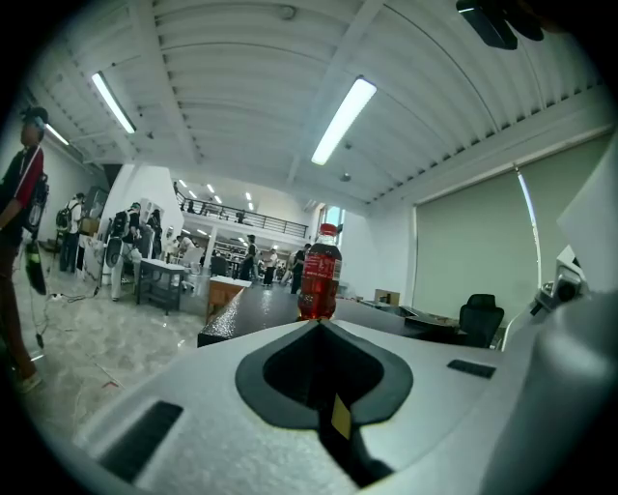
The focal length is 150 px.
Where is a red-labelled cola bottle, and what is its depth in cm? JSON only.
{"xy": [319, 275], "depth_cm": 21.5}
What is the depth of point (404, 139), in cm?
143.5
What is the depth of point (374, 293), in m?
2.62
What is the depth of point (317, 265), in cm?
21.9
